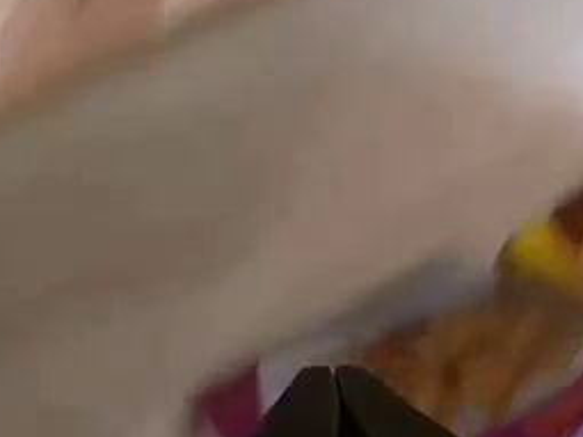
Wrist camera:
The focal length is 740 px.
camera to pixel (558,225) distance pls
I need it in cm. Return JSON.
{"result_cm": 19.8}
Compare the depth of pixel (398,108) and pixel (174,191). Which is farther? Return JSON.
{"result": "pixel (398,108)"}
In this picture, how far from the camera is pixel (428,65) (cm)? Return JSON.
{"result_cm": 15.2}
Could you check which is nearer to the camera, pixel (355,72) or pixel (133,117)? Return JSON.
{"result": "pixel (133,117)"}
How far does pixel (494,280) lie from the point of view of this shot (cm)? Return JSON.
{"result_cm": 19.3}
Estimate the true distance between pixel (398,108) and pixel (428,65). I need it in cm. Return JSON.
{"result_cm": 1.0}
